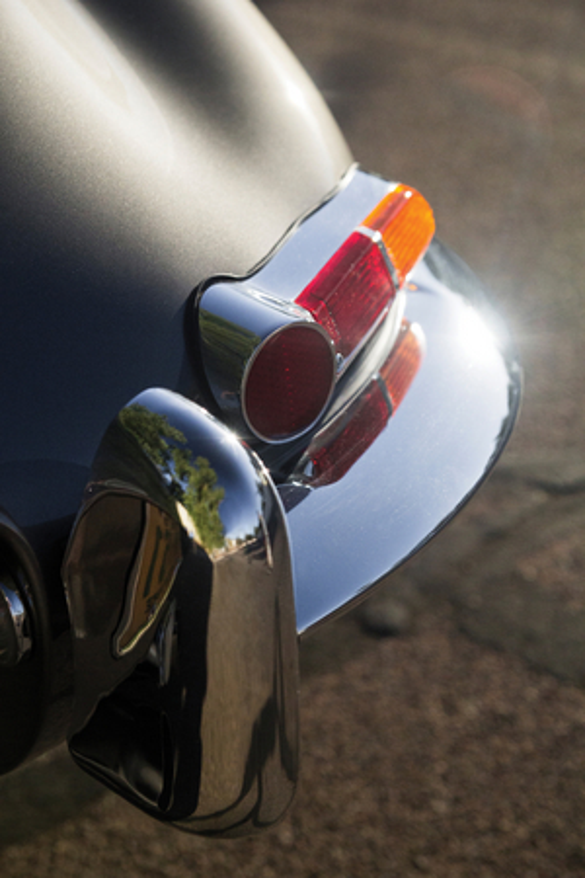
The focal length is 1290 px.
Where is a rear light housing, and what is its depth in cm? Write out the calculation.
Pixel: (311, 307)
Edge pixels: (225, 416), (408, 188)
Size in pixels = sqrt((408 - 225)^2 + (416 - 188)^2) = 292 px
True size: about 18.0 cm
Distance from the camera = focal length * true size / size in pixels = 1290 * 18.0 / 292 = 79.5 cm
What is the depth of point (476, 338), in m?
0.930
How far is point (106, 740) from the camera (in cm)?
70.9
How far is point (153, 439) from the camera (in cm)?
66.1
